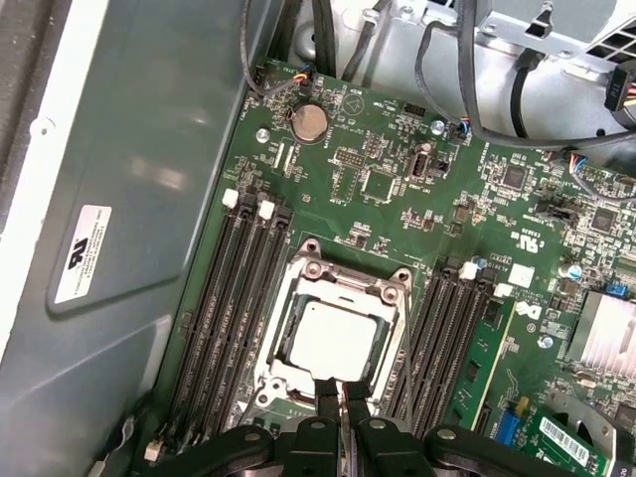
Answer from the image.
Give the depth of the chip seen at column 333, row 341 relative to the camera. Answer: 22 centimetres
what is distance of the surface at column 30, row 373 to the camera Answer: 11 centimetres
Give me the direct distance from the surface at column 303, row 226 to the chip seen at column 333, row 341. Answer: 7 centimetres
What's the depth of the surface at column 303, row 226 in this frame? Answer: 23 centimetres
